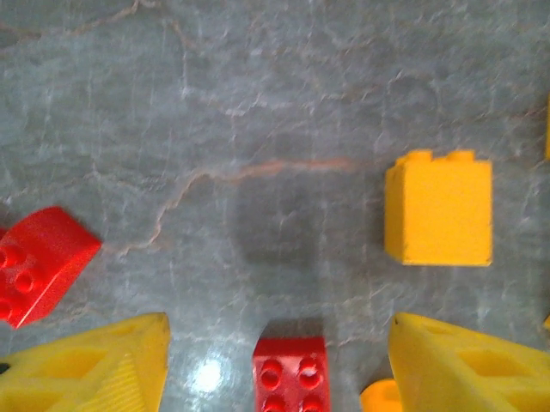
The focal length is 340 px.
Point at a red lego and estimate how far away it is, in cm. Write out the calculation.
Location: (290, 373)
Endpoints: (254, 375), (327, 373)
Size in the image = √((327 − 254)² + (375 − 373)²) = 73 px
Real size ≈ 3.1 cm
Depth = focal length × real size ÷ size in the image = 340 × 3.1 ÷ 73 = 14.4 cm
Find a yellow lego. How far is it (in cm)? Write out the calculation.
Location: (440, 209)
Endpoints: (384, 208), (491, 208)
Size in the image = 491 − 384 = 107 px
Real size ≈ 4.2 cm
Depth = focal length × real size ÷ size in the image = 340 × 4.2 ÷ 107 = 13.3 cm
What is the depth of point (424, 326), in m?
0.080
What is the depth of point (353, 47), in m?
0.159
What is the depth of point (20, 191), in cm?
17.2
